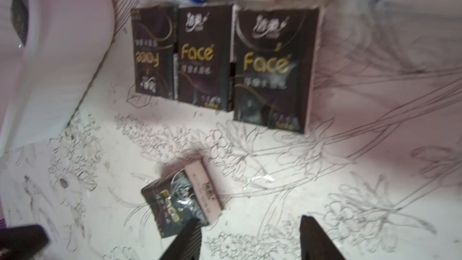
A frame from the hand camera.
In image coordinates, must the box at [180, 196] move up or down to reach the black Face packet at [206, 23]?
Up.
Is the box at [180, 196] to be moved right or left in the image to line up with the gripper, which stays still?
Right.
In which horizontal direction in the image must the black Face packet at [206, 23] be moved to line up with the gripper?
Right.
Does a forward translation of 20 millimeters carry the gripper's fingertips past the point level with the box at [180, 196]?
No.
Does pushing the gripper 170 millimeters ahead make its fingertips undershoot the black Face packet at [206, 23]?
No.
